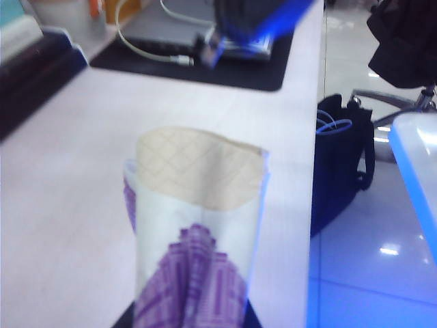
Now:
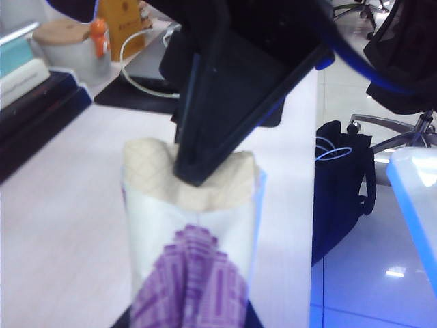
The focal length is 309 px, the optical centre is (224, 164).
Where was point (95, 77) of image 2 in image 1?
[90, 39]
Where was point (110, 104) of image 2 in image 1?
[105, 67]
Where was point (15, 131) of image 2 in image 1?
[8, 92]
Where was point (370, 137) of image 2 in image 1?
[370, 111]
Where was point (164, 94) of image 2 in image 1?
[162, 57]
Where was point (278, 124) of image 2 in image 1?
[279, 87]
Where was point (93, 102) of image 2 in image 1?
[88, 65]
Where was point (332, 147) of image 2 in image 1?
[332, 120]
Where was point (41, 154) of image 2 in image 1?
[35, 117]
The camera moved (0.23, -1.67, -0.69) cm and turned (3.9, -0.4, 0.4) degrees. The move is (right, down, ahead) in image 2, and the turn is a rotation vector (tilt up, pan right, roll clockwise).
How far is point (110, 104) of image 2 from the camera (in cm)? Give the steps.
Match in image 1: (105, 67)
Lens distortion: small
With the camera's turn undone = (105, 67) rotated by (-3.9, 0.4, -0.4) degrees = (109, 91)
Parallax in y = 91 - 104 = -13 px
Pixels from centre = 91 - 164 = -73 px
Depth = (focal length · move down - pixels from centre · move ahead) / parallax = (309 · (-1.67) - (-73) · (-0.69)) / (-13) = (-516.03 - 50.37) / (-13) = -566.4 / (-13) = 43.6 cm
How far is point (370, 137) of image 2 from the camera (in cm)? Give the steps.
Match in image 1: (370, 111)
Lens distortion: small
With the camera's turn undone = (370, 111) rotated by (-3.9, 0.4, -0.4) degrees = (371, 131)
Parallax in y = 131 - 137 = -6 px, too small to triangulate
Depth by eye ≈ 95.3 cm
